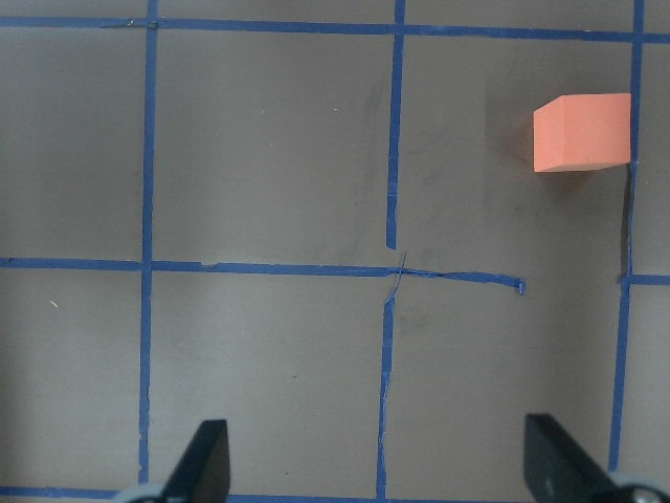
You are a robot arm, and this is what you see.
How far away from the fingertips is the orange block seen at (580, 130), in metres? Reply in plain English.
Distance from the fingertips to the orange block seen at (580, 130): 0.372 metres.
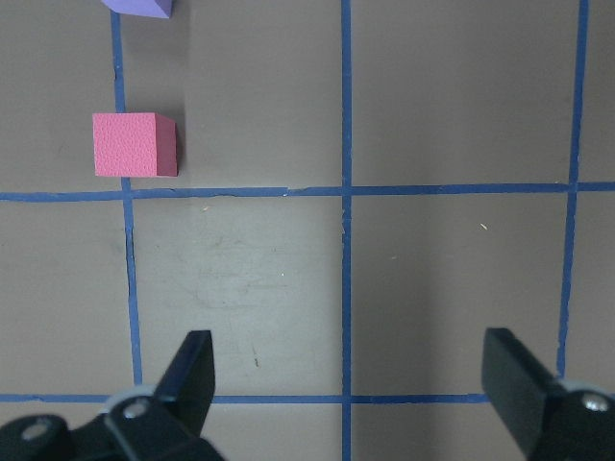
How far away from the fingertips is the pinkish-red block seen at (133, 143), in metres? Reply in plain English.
Distance from the fingertips to the pinkish-red block seen at (133, 143): 0.346 metres.
